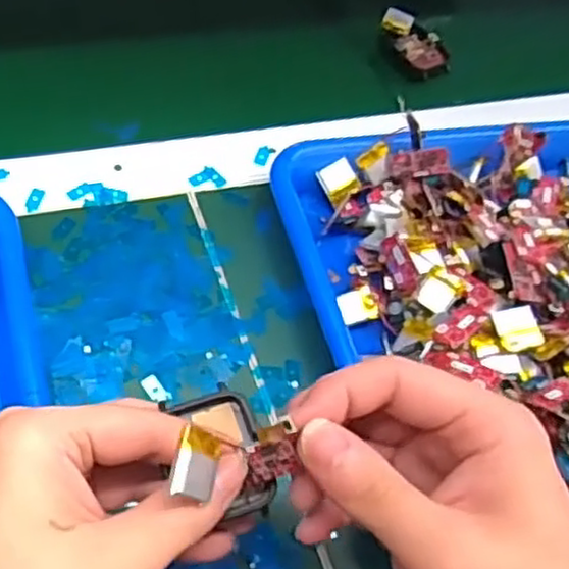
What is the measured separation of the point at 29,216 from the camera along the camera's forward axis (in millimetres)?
382

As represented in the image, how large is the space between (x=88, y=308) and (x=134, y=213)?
67mm

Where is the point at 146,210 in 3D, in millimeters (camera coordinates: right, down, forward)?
(-80, -42, 405)

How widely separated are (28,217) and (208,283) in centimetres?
10.6

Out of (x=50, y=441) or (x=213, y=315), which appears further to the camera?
(x=213, y=315)

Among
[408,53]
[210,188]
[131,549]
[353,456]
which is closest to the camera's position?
[131,549]

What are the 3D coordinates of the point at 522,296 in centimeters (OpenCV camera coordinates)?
(11.4, 0.7, 38.4)

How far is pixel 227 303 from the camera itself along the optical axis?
15.31 inches

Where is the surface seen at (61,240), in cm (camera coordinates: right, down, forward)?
(-12.2, -2.4, 38.0)

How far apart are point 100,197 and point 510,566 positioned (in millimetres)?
281

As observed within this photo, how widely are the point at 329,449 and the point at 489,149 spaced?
28.8 cm

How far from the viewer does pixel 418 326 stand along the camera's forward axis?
15.00 inches

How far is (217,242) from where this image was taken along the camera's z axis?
410mm

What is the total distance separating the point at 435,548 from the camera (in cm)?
22.3

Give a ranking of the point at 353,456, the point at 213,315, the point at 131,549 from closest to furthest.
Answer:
the point at 131,549 → the point at 353,456 → the point at 213,315

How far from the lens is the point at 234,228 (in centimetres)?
41.8

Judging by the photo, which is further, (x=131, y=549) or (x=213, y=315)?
(x=213, y=315)

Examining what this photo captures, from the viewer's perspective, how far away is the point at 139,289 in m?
0.377

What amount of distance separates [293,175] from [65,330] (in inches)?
6.09

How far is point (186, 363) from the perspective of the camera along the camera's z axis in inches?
14.23

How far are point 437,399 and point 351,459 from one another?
3.6cm

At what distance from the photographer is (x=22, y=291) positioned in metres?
0.328

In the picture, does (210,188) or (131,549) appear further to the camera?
(210,188)
